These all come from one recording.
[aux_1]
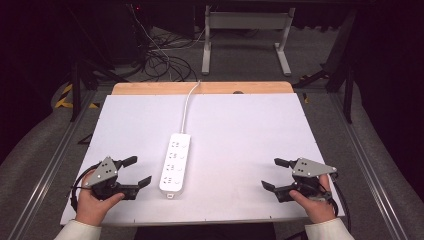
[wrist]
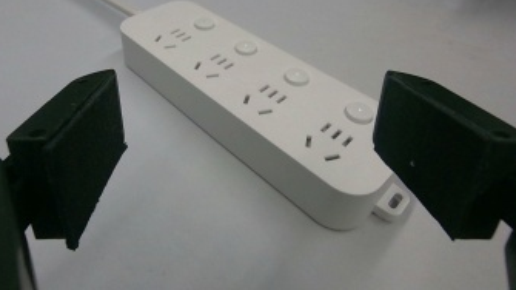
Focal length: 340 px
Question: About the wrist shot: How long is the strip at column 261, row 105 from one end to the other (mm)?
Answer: 218

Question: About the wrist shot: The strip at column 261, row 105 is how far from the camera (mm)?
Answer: 186

